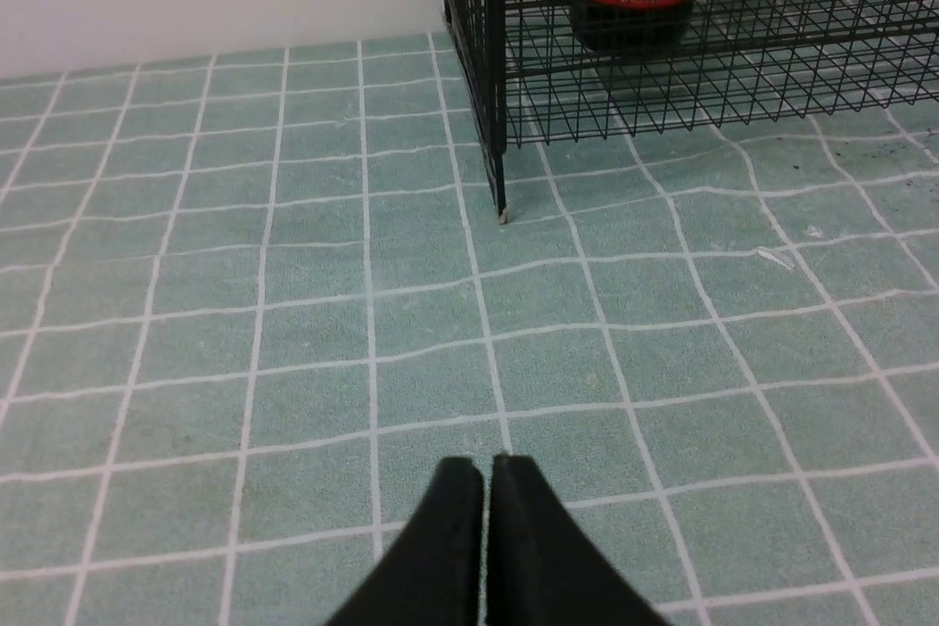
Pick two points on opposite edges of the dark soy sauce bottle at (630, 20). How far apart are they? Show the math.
Actual span ≈ 5.9 cm
Edges: (571, 20), (688, 20)
Span in pixels = 688 - 571 = 117 px
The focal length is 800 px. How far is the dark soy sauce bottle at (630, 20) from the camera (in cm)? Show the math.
Depth = focal length × actual span / span in pixels = 800 × 5.9 / 117 = 40.3 cm
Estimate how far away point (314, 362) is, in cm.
31.2
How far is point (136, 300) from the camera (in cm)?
34.4
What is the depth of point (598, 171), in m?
0.409
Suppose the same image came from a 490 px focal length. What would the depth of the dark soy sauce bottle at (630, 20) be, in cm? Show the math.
Depth = focal length × actual span / span in pixels = 490 × 5.9 / 117 = 24.7 cm
